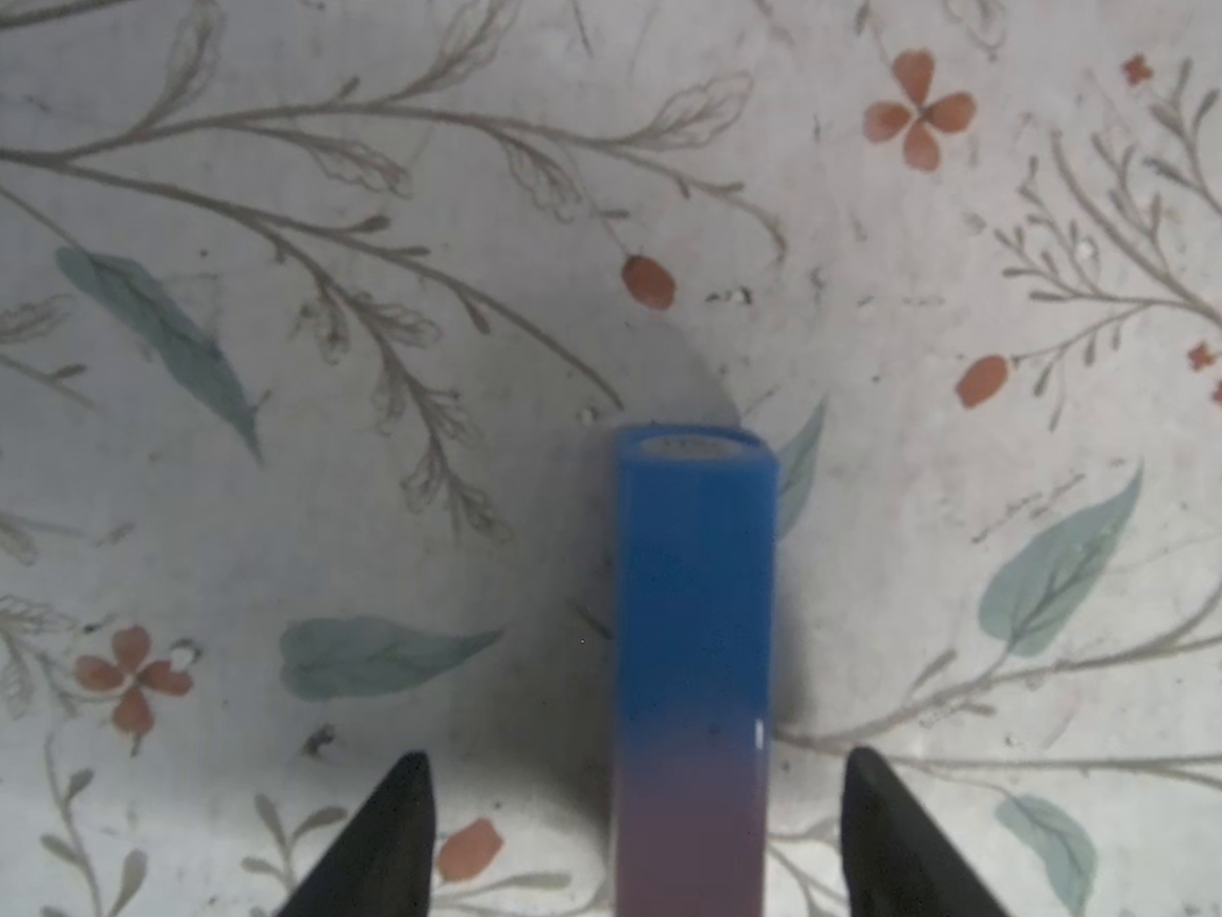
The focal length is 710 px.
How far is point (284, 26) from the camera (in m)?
0.089
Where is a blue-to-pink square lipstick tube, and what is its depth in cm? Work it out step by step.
Pixel: (706, 861)
Edges: (617, 721), (767, 722)
Span in pixels = √((767 - 617)² + (722 - 721)²) = 150 px
Physical span ≈ 1.7 cm
Depth = focal length × physical span / span in pixels = 710 × 1.7 / 150 = 8.0 cm
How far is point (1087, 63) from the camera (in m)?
0.094
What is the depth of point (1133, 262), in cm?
9.8
